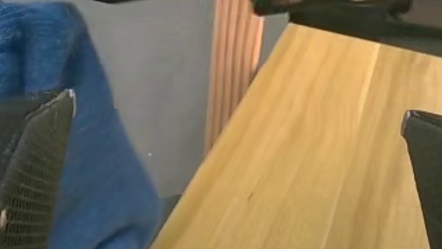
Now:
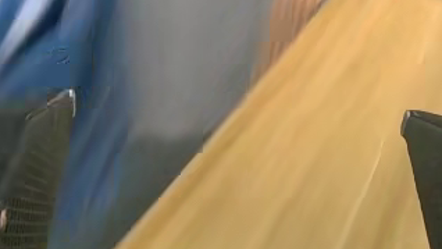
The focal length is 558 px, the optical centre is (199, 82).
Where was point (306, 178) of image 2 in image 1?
[262, 242]
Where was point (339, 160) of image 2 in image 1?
[293, 219]
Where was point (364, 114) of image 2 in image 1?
[313, 169]
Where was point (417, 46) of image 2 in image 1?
[357, 93]
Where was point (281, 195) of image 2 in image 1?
out of view
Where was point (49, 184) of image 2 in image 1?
on the gripper
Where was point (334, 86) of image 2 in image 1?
[281, 144]
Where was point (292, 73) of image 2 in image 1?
[240, 136]
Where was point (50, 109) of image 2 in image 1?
on the gripper
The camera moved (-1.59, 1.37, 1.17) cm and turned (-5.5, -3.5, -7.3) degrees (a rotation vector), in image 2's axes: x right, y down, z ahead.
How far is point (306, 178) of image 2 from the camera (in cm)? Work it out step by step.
Match in image 1: (262, 242)
Lens distortion: small
Without the rotation = (262, 242) rotated by (5.5, 3.5, 7.3) degrees = (278, 195)
Shift in x = 278 - 306 = -28 px
Pixels from centre = 278 - 199 = 79 px
Depth = (focal length * move right - pixels from centre * move ahead) / shift = (558 * (-1.59) - 79 * 1.17) / (-28) = (-887.22 - 92.43) / (-28) = -979.65 / (-28) = 35.0 cm
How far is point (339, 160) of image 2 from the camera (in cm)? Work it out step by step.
Match in image 1: (293, 219)
Lens distortion: small
Without the rotation = (293, 219) rotated by (5.5, 3.5, 7.3) degrees = (311, 177)
Shift in x = 311 - 339 = -28 px
Pixels from centre = 311 - 199 = 112 px
Depth = (focal length * move right - pixels from centre * move ahead) / shift = (558 * (-1.59) - 112 * 1.17) / (-28) = (-887.22 - 131.04) / (-28) = -1018.26 / (-28) = 36.4 cm
